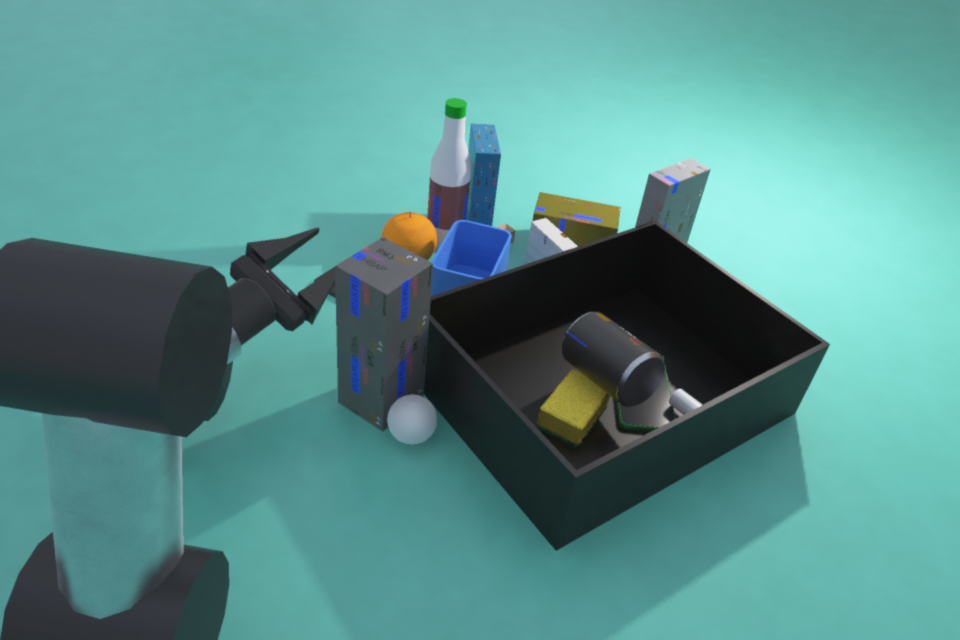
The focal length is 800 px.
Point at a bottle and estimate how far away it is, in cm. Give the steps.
Position in the image: (450, 172)
Endpoints: (430, 172), (470, 176)
Span in the image = √((470 - 430)² + (176 - 172)²) = 40 px
Real span ≈ 5.8 cm
Depth = focal length × real span / span in the image = 800 × 5.8 / 40 = 116.0 cm
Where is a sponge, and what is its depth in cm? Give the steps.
Position in the image: (572, 409)
Endpoints: (551, 394), (593, 425)
Span in the image = √((593 - 551)² + (425 - 394)²) = 52 px
Real span ≈ 6.2 cm
Depth = focal length × real span / span in the image = 800 × 6.2 / 52 = 95.4 cm
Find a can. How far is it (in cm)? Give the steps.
Position in the image: (613, 359)
Endpoints: (570, 326), (655, 390)
Span in the image = √((655 - 570)² + (390 - 326)²) = 106 px
Real span ≈ 12.7 cm
Depth = focal length × real span / span in the image = 800 × 12.7 / 106 = 95.8 cm
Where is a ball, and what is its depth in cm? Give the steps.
Position in the image: (412, 419)
Endpoints: (388, 419), (436, 419)
Span in the image = 436 - 388 = 48 px
Real span ≈ 5.4 cm
Depth = focal length × real span / span in the image = 800 × 5.4 / 48 = 90.0 cm
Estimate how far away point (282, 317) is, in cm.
90.5
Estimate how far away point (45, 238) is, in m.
1.160
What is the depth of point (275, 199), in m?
1.299
